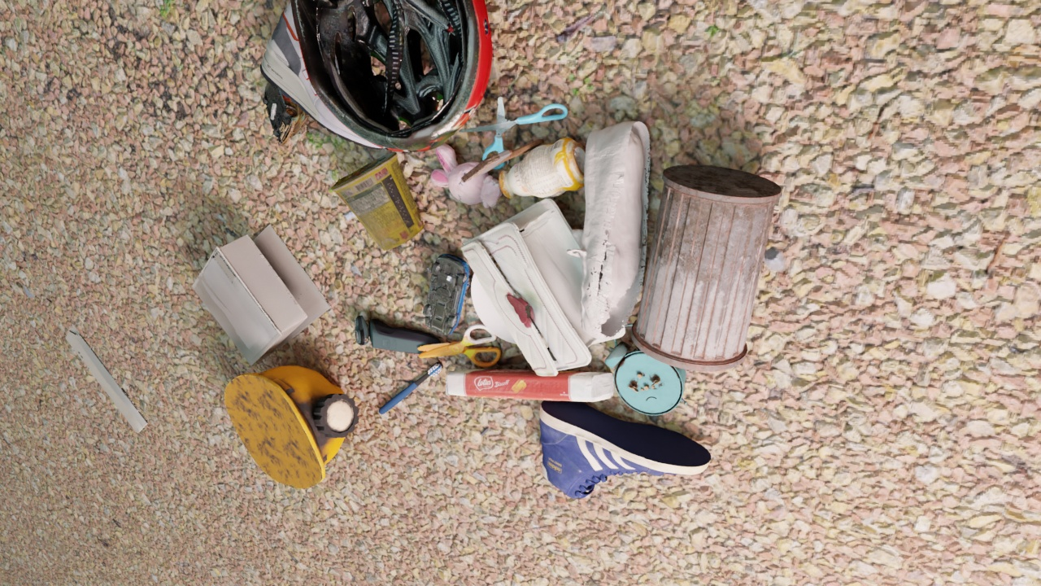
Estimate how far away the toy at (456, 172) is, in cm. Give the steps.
Edge pixels: (436, 155), (500, 194)
Real span across the line of sight ≈ 9.6 cm
Span in the image = √((500 − 436)² + (194 − 155)²) = 75 px
Focal length ≈ 750 px
Depth = focal length × real span ÷ span in the image = 750 × 9.6 ÷ 75 = 96.0 cm
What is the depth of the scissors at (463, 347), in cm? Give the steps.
Edge pixels: (418, 347), (499, 360)
Real span across the line of sight ≈ 11.9 cm
Span in the image = √((499 − 418)² + (360 − 347)²) = 82 px
Depth = focal length × real span ÷ span in the image = 750 × 11.9 ÷ 82 = 108.8 cm
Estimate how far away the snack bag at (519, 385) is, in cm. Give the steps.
Edge pixels: (445, 383), (615, 387)
Real span across the line of sight ≈ 23.0 cm
Span in the image = √((615 − 445)² + (387 − 383)²) = 170 px
Depth = focal length × real span ÷ span in the image = 750 × 23.0 ÷ 170 = 101.5 cm
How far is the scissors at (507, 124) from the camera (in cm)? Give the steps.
Edge pixels: (481, 157), (568, 109)
Real span across the line of sight ≈ 11.8 cm
Span in the image = √((568 − 481)² + (157 − 109)²) = 99 px
Depth = focal length × real span ÷ span in the image = 750 × 11.8 ÷ 99 = 89.4 cm
